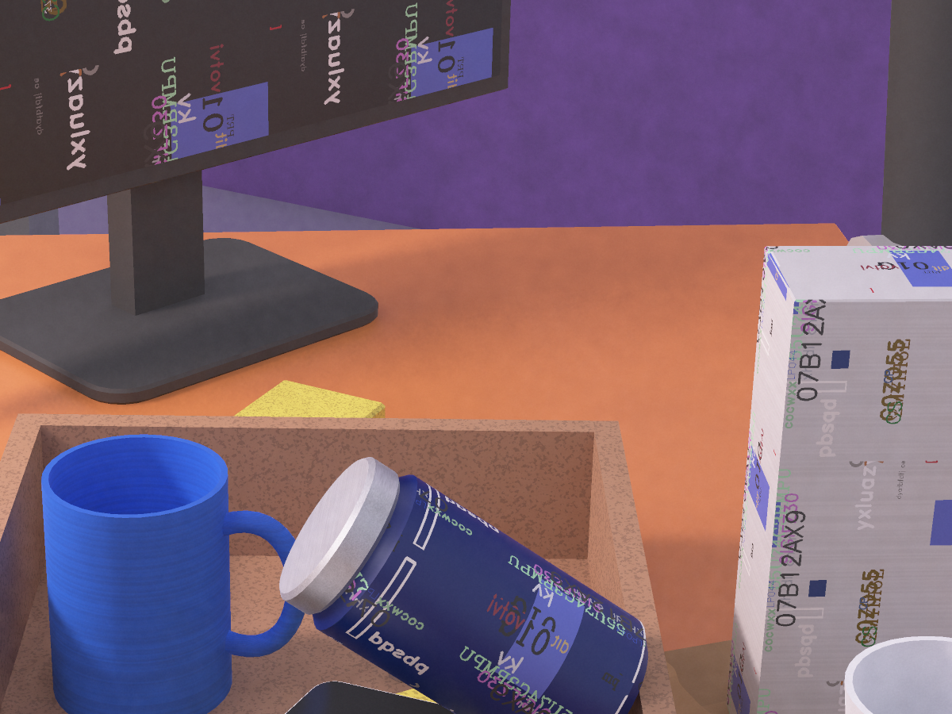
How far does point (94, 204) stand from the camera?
394.1 cm

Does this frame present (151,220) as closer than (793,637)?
No

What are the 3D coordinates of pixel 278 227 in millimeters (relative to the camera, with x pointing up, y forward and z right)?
(223, 3860, -340)

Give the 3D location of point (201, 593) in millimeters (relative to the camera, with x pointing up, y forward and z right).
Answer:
(-103, 978, -120)

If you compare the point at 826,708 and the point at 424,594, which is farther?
the point at 826,708

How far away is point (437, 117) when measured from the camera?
3.777 m

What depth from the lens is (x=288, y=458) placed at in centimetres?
111.6

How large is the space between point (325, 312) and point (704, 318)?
9.66 inches

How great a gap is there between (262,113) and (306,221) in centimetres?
248.2

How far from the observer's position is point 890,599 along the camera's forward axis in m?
0.940

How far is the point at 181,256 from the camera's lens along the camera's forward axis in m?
1.415

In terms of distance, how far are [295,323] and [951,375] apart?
58.5 centimetres

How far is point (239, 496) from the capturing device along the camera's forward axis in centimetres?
112.4

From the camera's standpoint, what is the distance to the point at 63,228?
3829mm

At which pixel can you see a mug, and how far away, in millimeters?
(147, 577), 959 millimeters

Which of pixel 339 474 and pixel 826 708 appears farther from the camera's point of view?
pixel 339 474

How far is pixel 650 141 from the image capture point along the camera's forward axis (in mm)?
3616

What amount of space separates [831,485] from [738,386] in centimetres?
43.9
